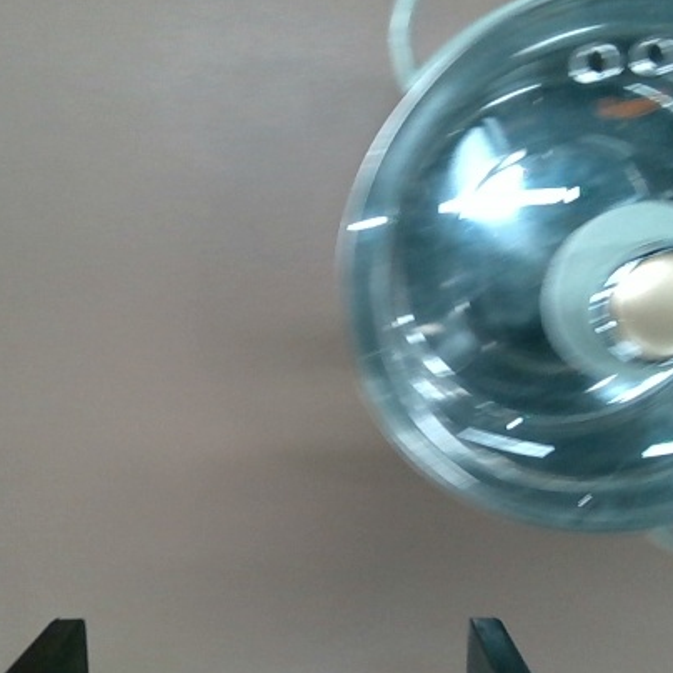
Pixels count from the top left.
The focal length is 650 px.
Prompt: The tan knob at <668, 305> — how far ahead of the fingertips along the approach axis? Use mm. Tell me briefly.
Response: 62 mm forward.

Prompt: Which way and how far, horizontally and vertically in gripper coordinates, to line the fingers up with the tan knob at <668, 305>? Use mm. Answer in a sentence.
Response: Go 129 mm to the right and 85 mm up.

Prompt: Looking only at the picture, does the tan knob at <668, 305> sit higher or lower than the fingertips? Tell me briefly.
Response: In the picture, the tan knob at <668, 305> appears higher than the fingertips.

